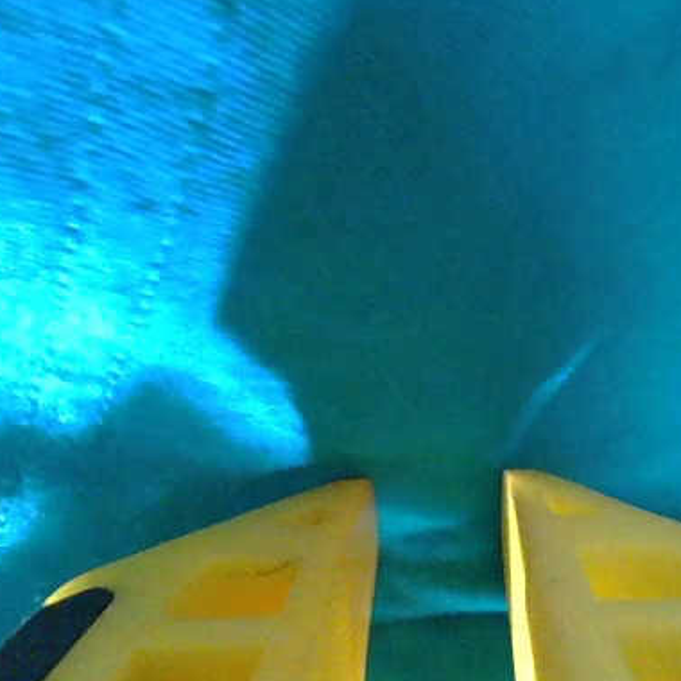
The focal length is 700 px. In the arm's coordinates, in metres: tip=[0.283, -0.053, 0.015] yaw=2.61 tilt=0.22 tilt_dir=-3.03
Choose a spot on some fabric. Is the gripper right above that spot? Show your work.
Fabric: at (296, 153)
Where the gripper would land: (434, 500)
Gap right in the image ≈ -0.014 m
Gap up in the image ≈ 0.048 m
Image right, in the arm's axes = (cos(yaw), sin(yaw)) = (cos(2.61), sin(2.61)) = (-0.862, 0.507)
Image up, in the arm's axes = (-sin(yaw), cos(yaw)) = (-0.507, -0.862)
Move = gap right × image right + gap up × image up = -0.014 × (-0.862, 0.507) + 0.048 × (-0.507, -0.862) = (-0.012, -0.048) m
New position = tip + move = (0.283, -0.053) + (-0.012, -0.048) = (0.271, -0.101) m
Length of the move = √((-0.012)² + (-0.048)²) = 0.049 m
Lined up (within 0.02 m)? 0.049 ≥ 0.02, so no
